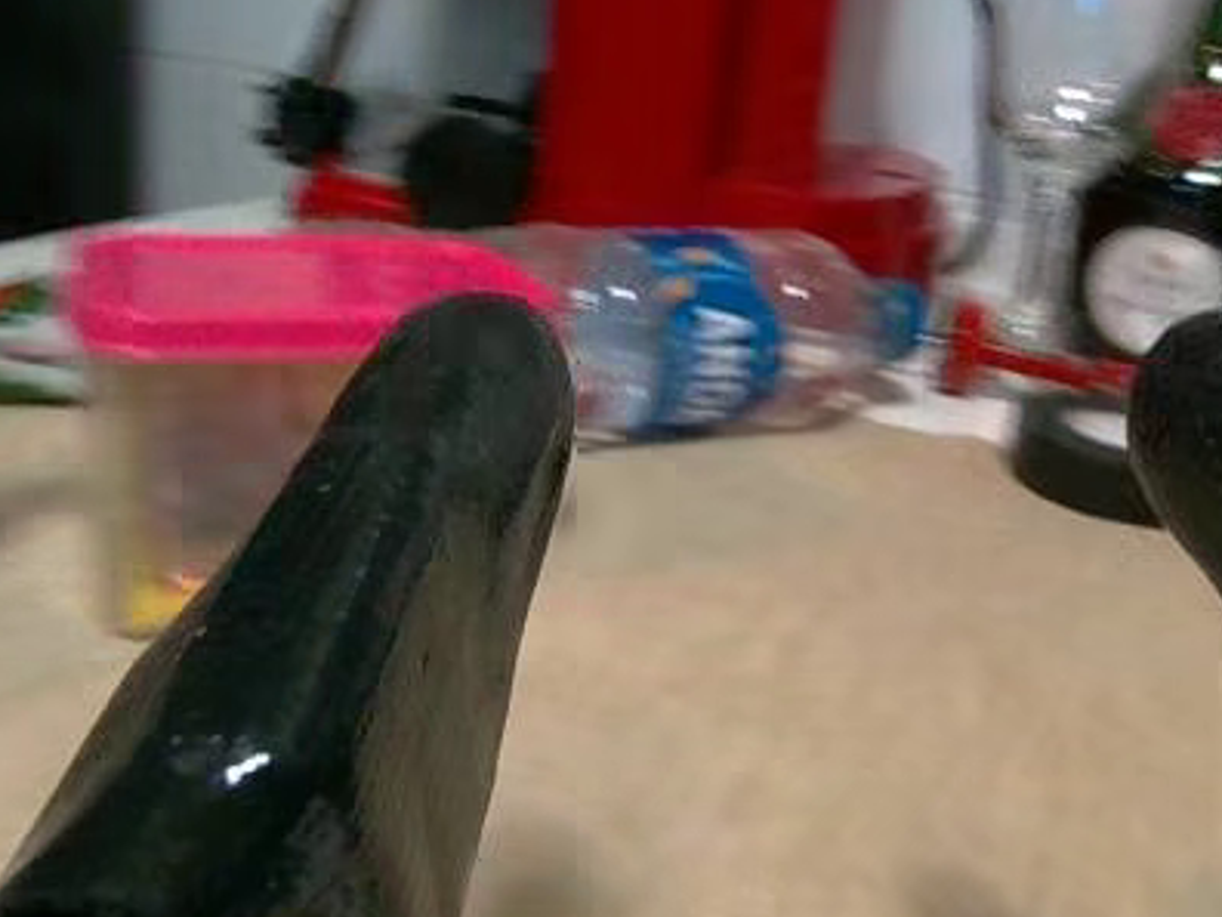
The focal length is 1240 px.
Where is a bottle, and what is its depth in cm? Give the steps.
Location: (695, 331)
Edge pixels: (700, 233), (700, 427)
Apparent span = 427 - 233 = 194 px
Physical span ≈ 6.1 cm
Depth = focal length · physical span / apparent span = 1240 · 6.1 / 194 = 39.0 cm
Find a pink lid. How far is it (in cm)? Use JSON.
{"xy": [152, 297], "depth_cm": 23.8}
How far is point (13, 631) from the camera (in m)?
0.243
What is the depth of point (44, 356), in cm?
34.1
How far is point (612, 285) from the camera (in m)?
0.367
